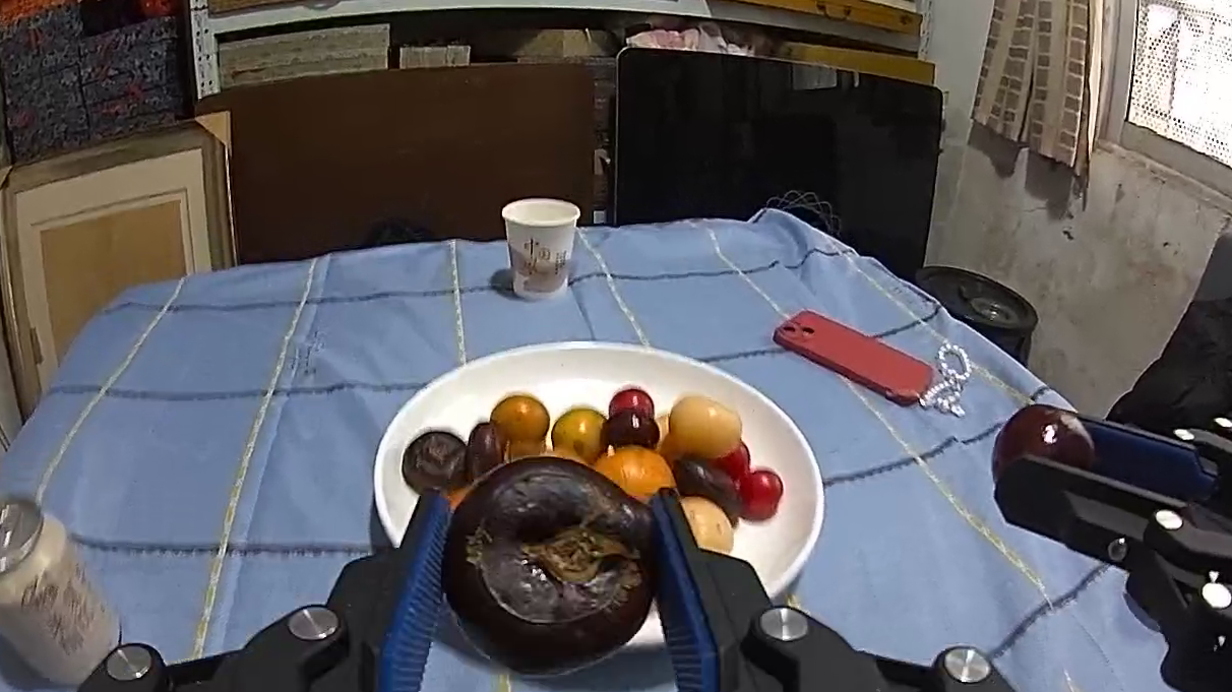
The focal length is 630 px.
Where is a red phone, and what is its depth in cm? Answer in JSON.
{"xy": [811, 336], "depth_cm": 53.2}
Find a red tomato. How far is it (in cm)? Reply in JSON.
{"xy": [760, 488], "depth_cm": 33.6}
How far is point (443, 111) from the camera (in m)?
1.282
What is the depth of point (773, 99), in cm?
133.4
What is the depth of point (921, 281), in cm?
142.6
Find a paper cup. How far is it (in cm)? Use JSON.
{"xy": [541, 226], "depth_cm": 55.4}
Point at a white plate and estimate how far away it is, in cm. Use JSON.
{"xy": [563, 377], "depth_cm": 45.1}
